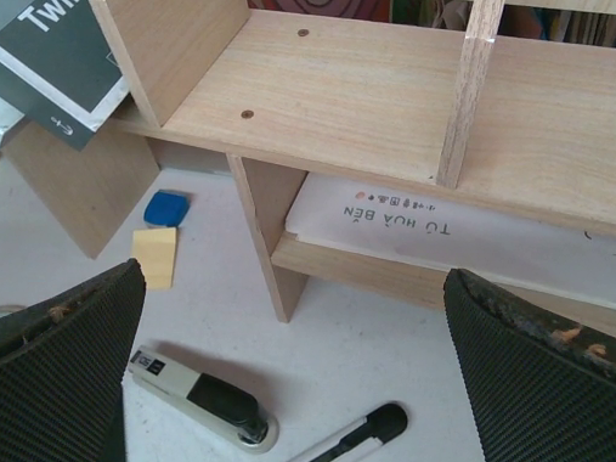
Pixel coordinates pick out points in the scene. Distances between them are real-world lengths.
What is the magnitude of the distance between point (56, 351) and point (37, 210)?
0.605 m

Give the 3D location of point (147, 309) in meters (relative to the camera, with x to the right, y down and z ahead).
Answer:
(-0.173, 0.084, 0.515)

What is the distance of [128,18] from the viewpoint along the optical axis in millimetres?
254

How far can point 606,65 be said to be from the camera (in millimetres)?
297

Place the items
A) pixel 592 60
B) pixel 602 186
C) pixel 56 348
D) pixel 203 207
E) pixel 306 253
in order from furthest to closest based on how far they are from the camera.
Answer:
pixel 203 207 → pixel 306 253 → pixel 592 60 → pixel 602 186 → pixel 56 348

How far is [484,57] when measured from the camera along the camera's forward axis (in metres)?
0.190

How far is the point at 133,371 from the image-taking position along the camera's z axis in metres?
0.443

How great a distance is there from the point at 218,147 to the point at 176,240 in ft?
0.953

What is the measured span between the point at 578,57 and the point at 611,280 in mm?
150

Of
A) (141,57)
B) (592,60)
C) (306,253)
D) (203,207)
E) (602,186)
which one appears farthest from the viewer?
(203,207)

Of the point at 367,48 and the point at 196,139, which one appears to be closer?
the point at 196,139

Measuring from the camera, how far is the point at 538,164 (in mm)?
256

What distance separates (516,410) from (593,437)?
0.027 m

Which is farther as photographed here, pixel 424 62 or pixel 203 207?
pixel 203 207

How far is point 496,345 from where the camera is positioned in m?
0.113

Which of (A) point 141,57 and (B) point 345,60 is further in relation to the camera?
(B) point 345,60

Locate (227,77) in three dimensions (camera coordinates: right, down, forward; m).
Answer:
(-0.056, -0.107, 0.332)

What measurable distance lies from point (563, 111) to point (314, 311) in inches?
11.89

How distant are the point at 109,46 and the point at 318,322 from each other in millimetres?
317

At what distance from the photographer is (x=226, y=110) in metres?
0.310

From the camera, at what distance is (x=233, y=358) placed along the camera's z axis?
47.5cm

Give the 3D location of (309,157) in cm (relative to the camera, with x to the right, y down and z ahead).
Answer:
(0.1, -4.3, 27.9)

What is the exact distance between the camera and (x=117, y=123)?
0.314 m
